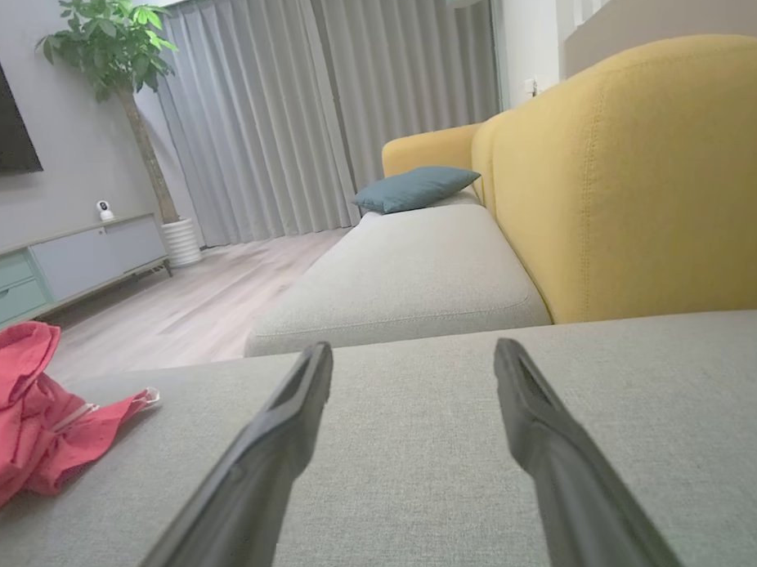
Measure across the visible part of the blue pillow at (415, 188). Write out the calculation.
True span ≈ 53.2 cm
Endpoints: (360, 206), (473, 171)
Apparent span = √((473 − 360)² + (206 − 171)²) = 118 px
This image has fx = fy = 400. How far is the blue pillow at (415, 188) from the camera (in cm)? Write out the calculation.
Depth = focal length × true span ÷ apparent span = 400 × 53.2 ÷ 118 = 180.3 cm
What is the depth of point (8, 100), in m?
2.241
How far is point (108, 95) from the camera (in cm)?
298.6
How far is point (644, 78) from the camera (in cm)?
48.4
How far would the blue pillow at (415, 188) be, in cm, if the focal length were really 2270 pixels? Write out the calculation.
Depth = focal length × true span ÷ apparent span = 2270 × 53.2 ÷ 118 = 1023.4 cm
